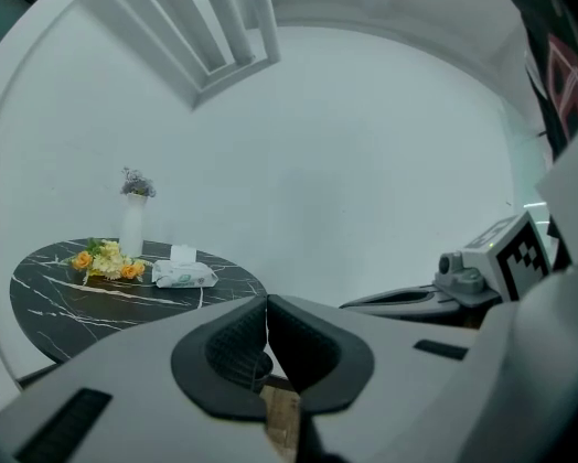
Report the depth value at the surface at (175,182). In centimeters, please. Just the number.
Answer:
85.5
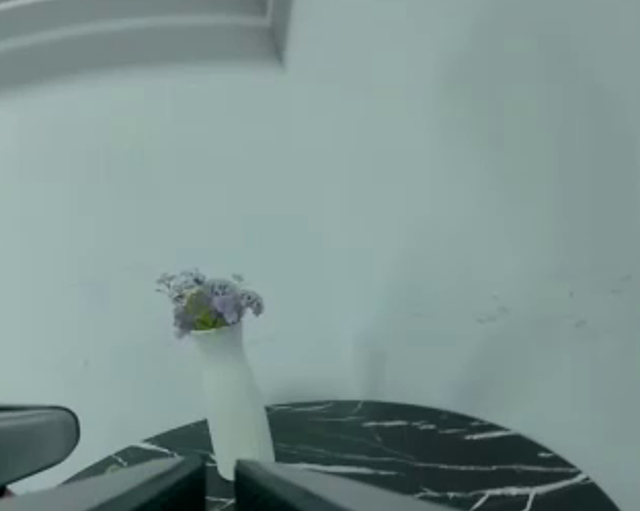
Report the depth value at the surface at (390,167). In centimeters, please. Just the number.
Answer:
61.7
